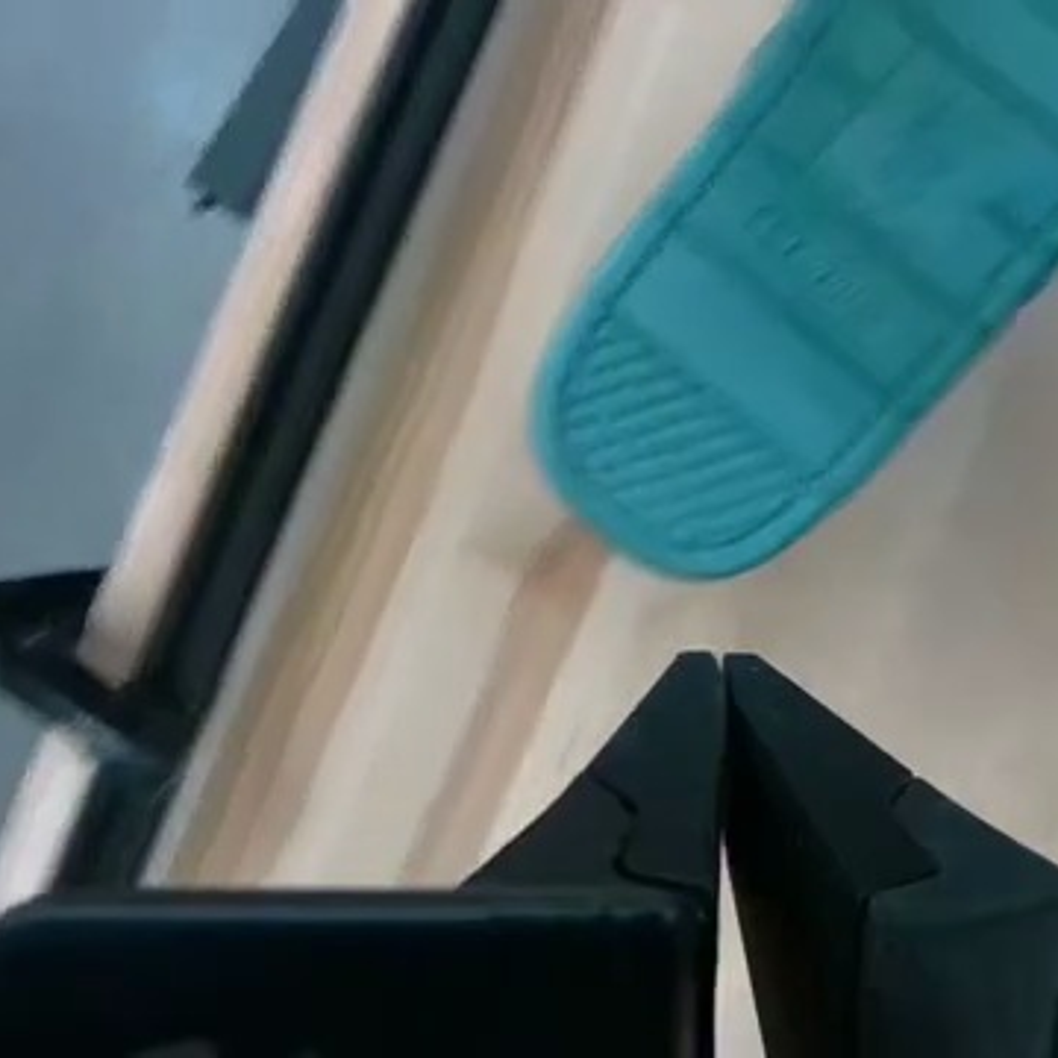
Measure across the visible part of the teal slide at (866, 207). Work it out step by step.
True size ≈ 8.2 cm
Edge pixels: (741, 92), (998, 329)
Size in pixels = √((998 − 741)² + (329 − 92)²) = 350 px
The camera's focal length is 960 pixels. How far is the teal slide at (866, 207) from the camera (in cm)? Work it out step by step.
Depth = focal length × true size ÷ size in pixels = 960 × 8.2 ÷ 350 = 22.5 cm
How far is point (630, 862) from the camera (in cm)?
6.0
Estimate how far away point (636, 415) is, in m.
0.227
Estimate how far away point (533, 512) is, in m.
0.291
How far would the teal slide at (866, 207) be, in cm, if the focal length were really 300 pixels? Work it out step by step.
Depth = focal length × true size ÷ size in pixels = 300 × 8.2 ÷ 350 = 7.0 cm
